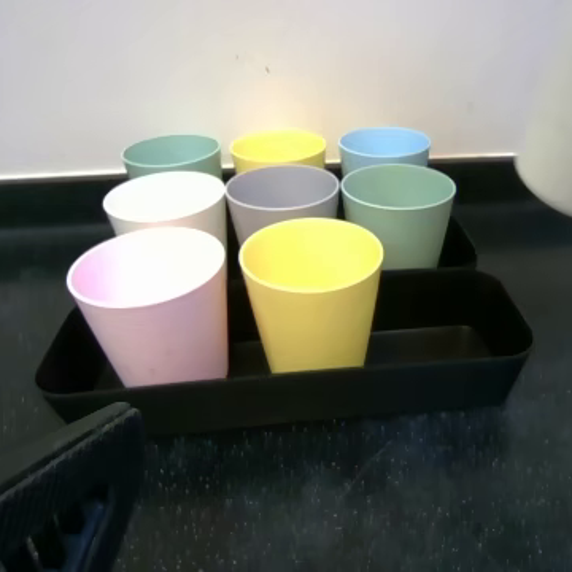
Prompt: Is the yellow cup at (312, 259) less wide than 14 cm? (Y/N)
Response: Y

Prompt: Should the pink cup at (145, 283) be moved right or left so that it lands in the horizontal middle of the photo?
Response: right

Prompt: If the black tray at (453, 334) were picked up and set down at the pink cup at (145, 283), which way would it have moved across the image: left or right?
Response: left

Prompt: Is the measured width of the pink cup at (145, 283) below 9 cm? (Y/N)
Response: Y

